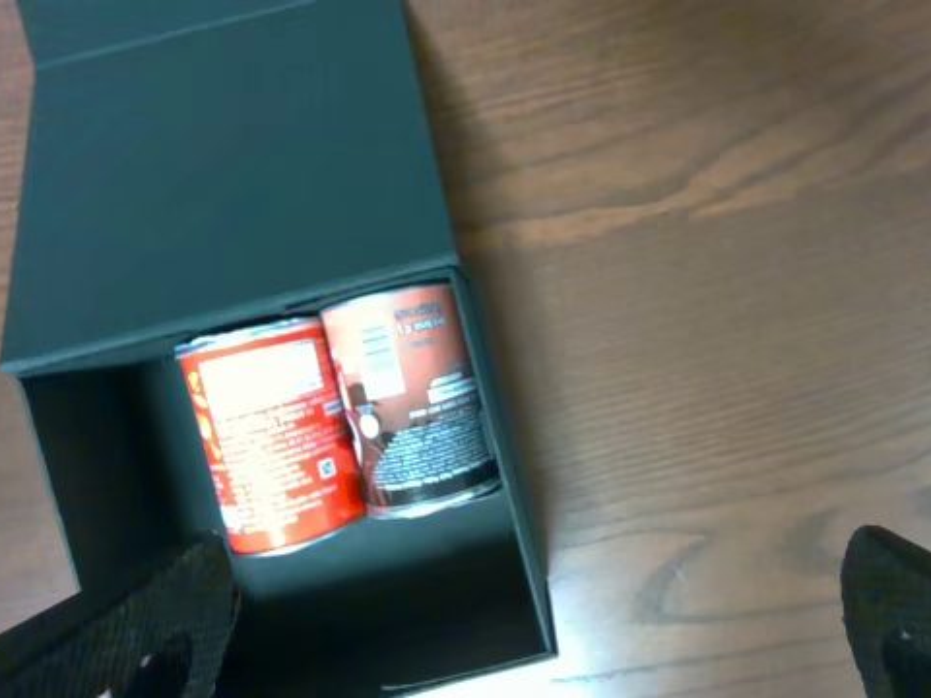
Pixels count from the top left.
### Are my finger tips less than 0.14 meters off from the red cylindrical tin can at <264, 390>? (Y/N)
N

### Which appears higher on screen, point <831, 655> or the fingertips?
the fingertips

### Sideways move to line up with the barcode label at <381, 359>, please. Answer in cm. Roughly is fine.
left: 7

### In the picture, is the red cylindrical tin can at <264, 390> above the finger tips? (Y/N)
Y

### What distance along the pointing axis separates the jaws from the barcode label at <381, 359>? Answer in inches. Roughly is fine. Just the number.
7

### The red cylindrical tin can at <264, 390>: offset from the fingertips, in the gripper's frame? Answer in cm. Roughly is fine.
left: 12, down: 6 and forward: 17

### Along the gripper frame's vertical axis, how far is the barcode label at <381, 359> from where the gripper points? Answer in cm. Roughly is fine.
down: 5

